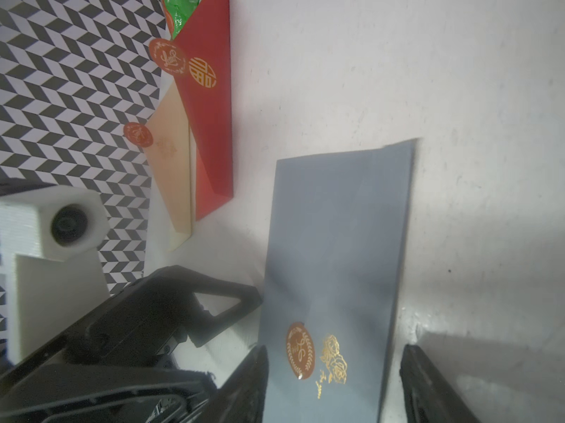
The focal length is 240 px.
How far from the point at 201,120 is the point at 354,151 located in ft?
0.53

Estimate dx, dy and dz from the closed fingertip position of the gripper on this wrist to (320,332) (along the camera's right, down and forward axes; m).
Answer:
(0.005, 0.010, 0.037)

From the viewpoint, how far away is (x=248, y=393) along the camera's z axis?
7.2 cm

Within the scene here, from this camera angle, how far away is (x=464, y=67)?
78 mm

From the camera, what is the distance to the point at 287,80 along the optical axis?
6.84 inches

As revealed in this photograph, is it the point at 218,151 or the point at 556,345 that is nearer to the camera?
the point at 556,345

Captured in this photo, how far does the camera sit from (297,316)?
0.15 metres

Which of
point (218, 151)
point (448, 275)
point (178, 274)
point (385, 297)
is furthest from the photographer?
point (218, 151)

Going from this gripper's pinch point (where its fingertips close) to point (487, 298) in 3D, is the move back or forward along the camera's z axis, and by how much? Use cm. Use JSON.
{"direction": "back", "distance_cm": 2.5}

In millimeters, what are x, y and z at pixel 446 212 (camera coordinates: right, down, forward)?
(61, 0, 79)

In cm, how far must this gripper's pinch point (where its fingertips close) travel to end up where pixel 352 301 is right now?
3.0

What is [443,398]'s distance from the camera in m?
0.06

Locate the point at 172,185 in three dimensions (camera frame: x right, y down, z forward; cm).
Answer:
(-14.0, -3.0, 33.8)

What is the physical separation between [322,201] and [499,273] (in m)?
0.09

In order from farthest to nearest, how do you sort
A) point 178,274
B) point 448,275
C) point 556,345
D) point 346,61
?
point 178,274 → point 346,61 → point 448,275 → point 556,345

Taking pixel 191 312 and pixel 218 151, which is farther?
pixel 218 151

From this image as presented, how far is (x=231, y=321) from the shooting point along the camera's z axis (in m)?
0.19

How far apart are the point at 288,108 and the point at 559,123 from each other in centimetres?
14.2

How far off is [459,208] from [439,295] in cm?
3.1

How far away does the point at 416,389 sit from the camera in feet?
0.22

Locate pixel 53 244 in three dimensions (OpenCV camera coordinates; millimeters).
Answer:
(-110, 15, 135)

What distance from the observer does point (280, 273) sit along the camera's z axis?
6.41 inches

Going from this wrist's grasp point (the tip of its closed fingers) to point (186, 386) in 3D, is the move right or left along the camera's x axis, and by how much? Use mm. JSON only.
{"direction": "left", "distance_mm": 62}

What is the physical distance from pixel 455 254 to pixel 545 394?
0.140 feet

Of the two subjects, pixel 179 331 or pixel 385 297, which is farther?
pixel 179 331

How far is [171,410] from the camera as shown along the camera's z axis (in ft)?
0.41

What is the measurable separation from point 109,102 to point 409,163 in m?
0.66
